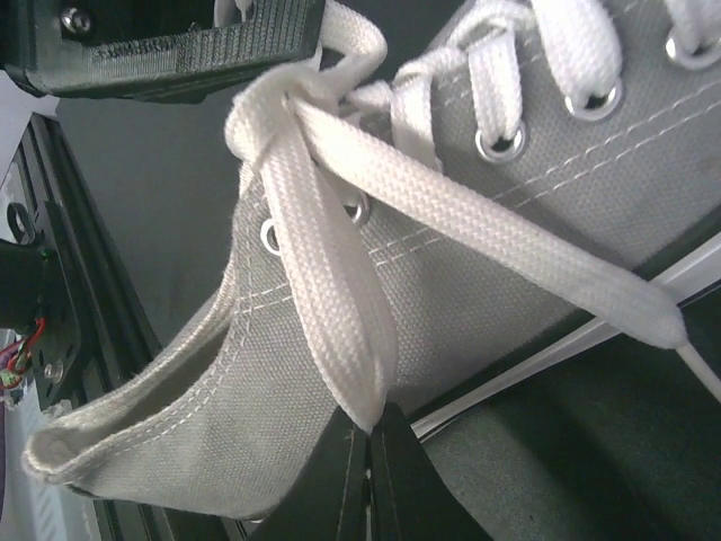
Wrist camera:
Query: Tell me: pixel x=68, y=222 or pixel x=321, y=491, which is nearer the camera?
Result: pixel x=321, y=491
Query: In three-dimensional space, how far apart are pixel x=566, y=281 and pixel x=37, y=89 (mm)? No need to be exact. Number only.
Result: 145
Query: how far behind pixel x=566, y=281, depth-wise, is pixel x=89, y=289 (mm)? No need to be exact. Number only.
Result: 225
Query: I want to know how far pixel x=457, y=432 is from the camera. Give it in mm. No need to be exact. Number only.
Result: 127
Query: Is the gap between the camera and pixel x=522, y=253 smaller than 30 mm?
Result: Nope.
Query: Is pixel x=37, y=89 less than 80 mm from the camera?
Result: Nope.
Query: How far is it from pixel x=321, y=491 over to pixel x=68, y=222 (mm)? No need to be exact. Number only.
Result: 375
